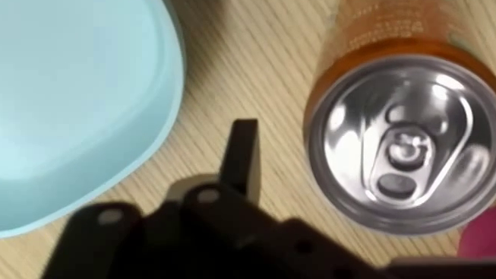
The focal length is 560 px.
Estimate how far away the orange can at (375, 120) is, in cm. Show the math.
Physical span ≈ 5.5 cm
Endpoints: (310, 161), (479, 58)
Span in pixels = sqrt((479 - 310)^2 + (161 - 58)^2) = 198 px
Distance from the camera = focal length * physical span / span in pixels = 560 * 5.5 / 198 = 15.6 cm
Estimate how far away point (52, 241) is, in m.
0.31
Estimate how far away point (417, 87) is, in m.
0.15
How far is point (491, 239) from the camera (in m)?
0.25
